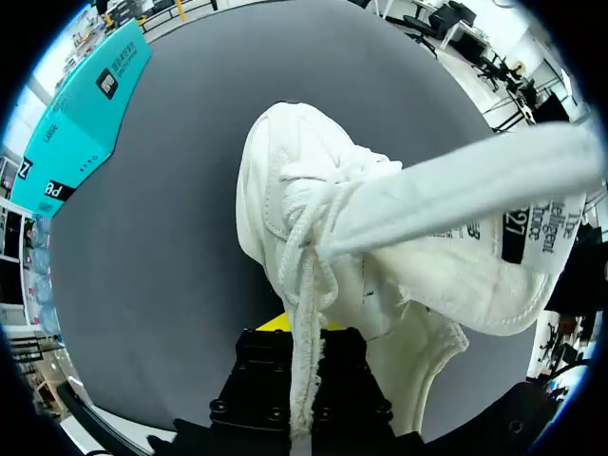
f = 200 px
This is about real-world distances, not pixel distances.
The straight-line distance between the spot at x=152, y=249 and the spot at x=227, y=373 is 14.8 cm.
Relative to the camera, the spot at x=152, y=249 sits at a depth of 16.9 cm.
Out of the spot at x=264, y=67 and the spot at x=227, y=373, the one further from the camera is the spot at x=264, y=67.
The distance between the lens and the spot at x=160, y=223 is 17.4 cm.
